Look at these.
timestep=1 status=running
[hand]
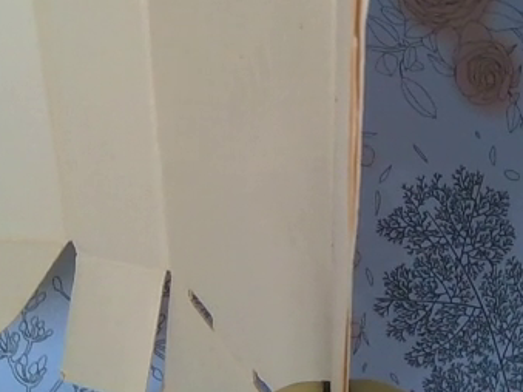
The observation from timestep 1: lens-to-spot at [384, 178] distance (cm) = 24.2
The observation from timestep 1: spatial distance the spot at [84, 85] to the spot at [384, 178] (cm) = 11.9
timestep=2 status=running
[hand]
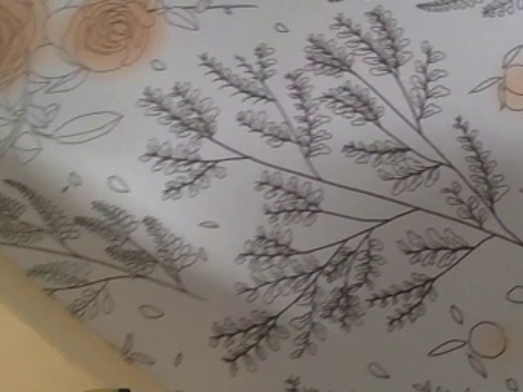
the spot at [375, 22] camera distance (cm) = 16.9
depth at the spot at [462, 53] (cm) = 16.1
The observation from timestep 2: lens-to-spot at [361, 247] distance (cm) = 15.5
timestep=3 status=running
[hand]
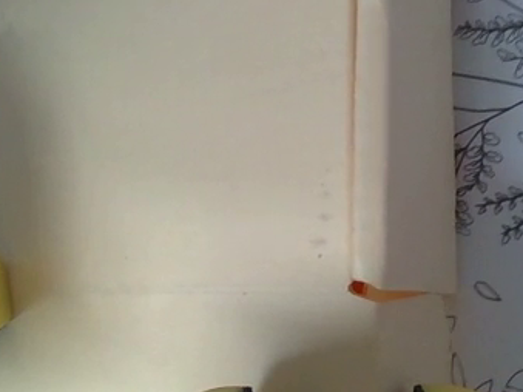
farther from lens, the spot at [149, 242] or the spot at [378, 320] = spot at [149, 242]
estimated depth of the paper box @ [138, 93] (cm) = 12.3
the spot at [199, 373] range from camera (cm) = 10.4
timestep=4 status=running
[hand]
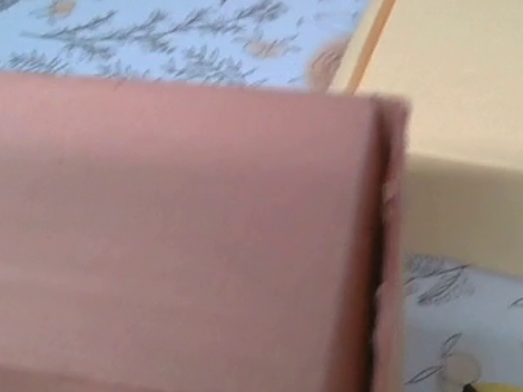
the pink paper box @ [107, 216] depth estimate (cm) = 6.9
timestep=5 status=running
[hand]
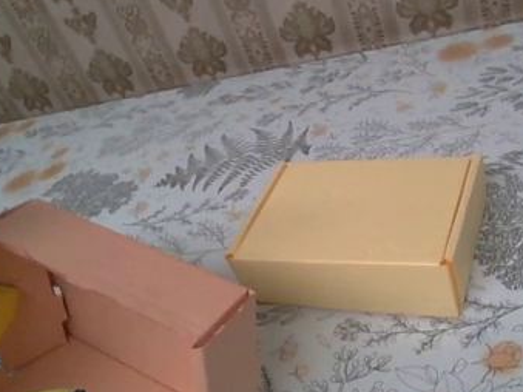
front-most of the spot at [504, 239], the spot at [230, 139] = spot at [504, 239]
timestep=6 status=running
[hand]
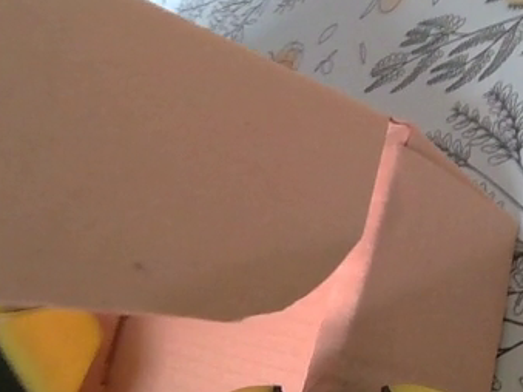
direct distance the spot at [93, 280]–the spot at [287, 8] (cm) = 16.9
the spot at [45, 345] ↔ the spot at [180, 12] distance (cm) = 17.5
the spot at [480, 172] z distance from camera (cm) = 13.3
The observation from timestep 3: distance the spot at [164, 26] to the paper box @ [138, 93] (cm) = 1.4
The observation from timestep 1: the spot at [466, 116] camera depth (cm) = 24.2
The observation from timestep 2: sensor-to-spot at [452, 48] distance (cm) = 16.2
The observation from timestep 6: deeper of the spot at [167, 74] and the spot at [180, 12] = spot at [180, 12]
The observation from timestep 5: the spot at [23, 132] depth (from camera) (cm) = 82.8
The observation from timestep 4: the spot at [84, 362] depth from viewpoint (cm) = 6.0
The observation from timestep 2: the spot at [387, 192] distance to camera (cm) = 15.7
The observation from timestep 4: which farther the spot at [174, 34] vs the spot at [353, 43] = spot at [174, 34]
